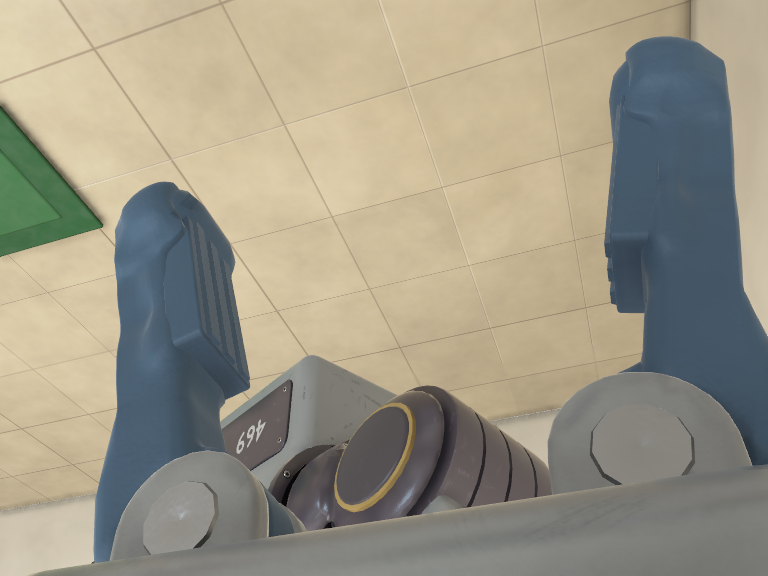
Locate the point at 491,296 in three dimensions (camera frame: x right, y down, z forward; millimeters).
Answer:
(324, 26, 1997)

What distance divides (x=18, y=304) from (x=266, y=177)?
0.930 m

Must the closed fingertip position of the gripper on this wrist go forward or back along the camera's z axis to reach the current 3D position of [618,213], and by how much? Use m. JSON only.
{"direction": "back", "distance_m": 0.036}

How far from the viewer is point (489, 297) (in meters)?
2.000

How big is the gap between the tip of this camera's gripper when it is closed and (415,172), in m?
1.556

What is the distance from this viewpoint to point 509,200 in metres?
1.723

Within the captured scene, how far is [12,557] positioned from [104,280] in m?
1.671

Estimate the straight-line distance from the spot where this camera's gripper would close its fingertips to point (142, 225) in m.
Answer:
0.047

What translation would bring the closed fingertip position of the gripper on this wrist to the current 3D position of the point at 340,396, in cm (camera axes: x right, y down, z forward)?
(-3.2, 9.5, 32.1)

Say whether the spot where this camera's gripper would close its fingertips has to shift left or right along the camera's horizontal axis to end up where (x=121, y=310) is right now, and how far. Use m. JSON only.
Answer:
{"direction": "left", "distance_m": 0.046}

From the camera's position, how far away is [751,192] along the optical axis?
1.256 metres

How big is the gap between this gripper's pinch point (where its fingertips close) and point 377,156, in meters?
1.523

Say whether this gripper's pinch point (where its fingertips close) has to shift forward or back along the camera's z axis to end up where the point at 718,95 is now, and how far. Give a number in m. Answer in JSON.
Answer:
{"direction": "back", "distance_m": 0.029}

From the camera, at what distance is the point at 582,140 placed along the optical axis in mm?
1589

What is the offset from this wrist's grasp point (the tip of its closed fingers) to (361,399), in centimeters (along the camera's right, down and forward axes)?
(-1.8, 9.9, 33.4)

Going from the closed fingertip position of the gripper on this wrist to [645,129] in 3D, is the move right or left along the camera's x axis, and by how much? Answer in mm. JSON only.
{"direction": "right", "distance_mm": 34}

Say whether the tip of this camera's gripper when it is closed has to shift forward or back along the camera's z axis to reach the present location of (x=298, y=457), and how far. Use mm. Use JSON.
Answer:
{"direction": "forward", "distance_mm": 267}

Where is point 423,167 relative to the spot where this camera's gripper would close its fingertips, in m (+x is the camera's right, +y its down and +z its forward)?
(0.095, -0.275, 1.520)

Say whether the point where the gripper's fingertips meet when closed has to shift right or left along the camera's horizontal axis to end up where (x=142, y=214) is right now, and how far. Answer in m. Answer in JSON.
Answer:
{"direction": "left", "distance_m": 0.045}

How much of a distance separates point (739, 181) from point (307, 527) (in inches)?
49.81
